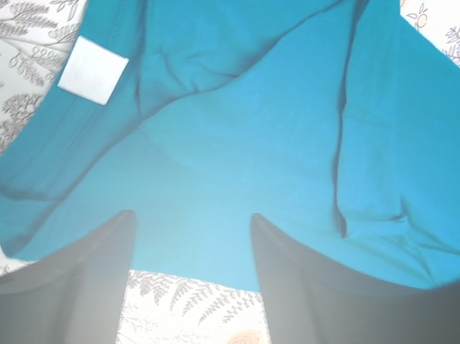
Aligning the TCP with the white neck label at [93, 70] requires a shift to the left.
